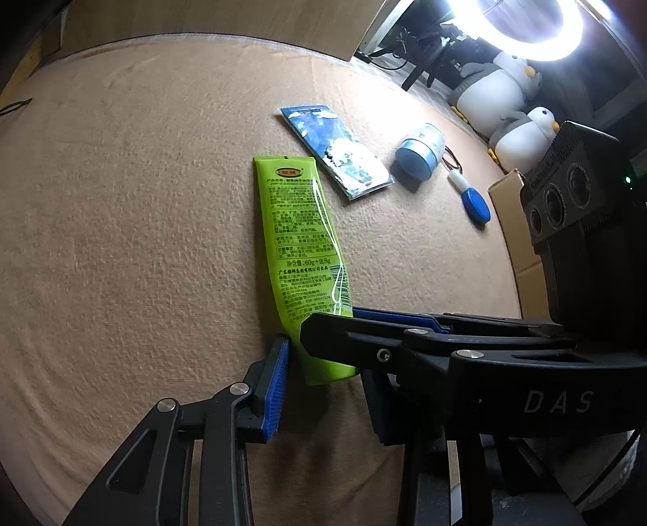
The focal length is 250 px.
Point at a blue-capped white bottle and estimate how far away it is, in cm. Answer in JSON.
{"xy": [421, 156], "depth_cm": 20.8}
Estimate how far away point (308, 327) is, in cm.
10.5
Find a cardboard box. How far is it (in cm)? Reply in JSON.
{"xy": [514, 227], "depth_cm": 27.3}
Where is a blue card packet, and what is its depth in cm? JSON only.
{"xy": [336, 152], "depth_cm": 19.3}
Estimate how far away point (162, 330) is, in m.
0.11
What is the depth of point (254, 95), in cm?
19.1
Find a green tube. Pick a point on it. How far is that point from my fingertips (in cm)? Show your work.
Where the fingertips would meet: at (324, 342), depth ≈ 13.1 cm
Green tube: at (301, 243), depth ≈ 13.8 cm
Ahead = object depth - fingertip depth = 13.8 - 13.1 = 0.7 cm
Right of the fingertips ≈ -1.2 cm
Down from the fingertips ≈ -5.3 cm
Distance = √(ahead² + right² + down²) = √(0.7² + (-1.2)² + (-5.3)²) = 5.5 cm
